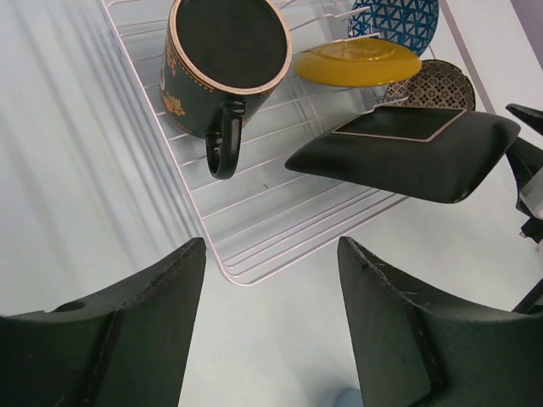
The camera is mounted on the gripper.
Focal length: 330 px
### Were the blue patterned bowl seen at (405, 23) exchanged with an item placed at the very middle of the picture, in which direction, right or left, would the item be carried?
right

### In a per-half count of items, which half's total, right or left, does the yellow plate seen at (359, 63) add to?
right

### Starting at the middle of the photo, does the path to the blue patterned bowl seen at (405, 23) head away from or towards the left border?
away from

